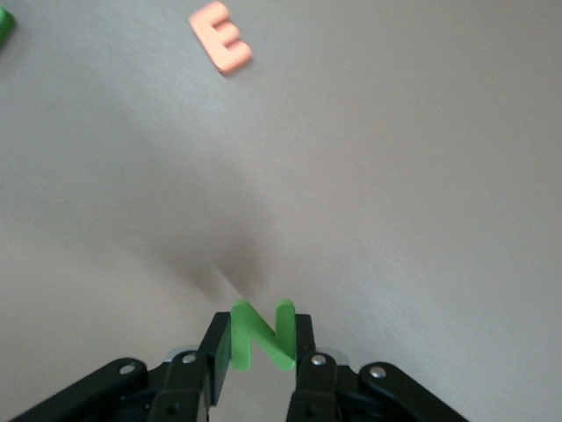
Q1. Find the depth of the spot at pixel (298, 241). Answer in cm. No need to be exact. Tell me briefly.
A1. 20 cm from the camera.

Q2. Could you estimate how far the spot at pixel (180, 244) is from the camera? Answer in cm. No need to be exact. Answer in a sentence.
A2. It's about 20 cm away.

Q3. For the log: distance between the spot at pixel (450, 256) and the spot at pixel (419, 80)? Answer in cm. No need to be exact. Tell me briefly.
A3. Estimated: 11 cm.

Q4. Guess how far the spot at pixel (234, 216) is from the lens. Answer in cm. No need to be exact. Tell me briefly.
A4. Approximately 20 cm.

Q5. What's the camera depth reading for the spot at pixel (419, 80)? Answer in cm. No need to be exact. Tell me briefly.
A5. Looks like 20 cm.

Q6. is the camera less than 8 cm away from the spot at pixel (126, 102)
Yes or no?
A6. No

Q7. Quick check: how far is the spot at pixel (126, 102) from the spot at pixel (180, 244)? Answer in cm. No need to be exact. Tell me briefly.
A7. About 8 cm.

